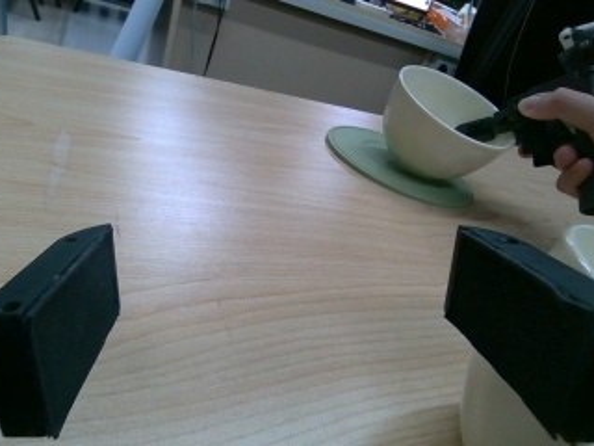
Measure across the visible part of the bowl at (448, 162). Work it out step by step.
True size ≈ 10.8 cm
Opposite edges: (388, 103), (496, 157)
Size in pixels = sqrt((496 - 388)^2 + (157 - 103)^2) = 121 px
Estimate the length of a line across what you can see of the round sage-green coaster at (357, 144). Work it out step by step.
True size ≈ 15.2 cm
Opposite edges: (329, 130), (464, 205)
Size in pixels = sqrt((464 - 329)^2 + (205 - 130)^2) = 154 px
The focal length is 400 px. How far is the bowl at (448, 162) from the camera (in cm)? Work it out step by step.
Distance = focal length * true size / size in pixels = 400 * 10.8 / 121 = 35.7 cm
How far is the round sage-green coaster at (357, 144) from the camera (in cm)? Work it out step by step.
Distance = focal length * true size / size in pixels = 400 * 15.2 / 154 = 39.5 cm
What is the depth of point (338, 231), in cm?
27.2
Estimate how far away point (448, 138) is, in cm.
34.3
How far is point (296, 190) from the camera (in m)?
0.303
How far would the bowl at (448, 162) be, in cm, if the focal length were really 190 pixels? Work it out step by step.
Distance = focal length * true size / size in pixels = 190 * 10.8 / 121 = 17.0 cm
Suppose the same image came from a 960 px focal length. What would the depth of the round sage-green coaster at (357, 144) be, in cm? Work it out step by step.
Distance = focal length * true size / size in pixels = 960 * 15.2 / 154 = 94.8 cm
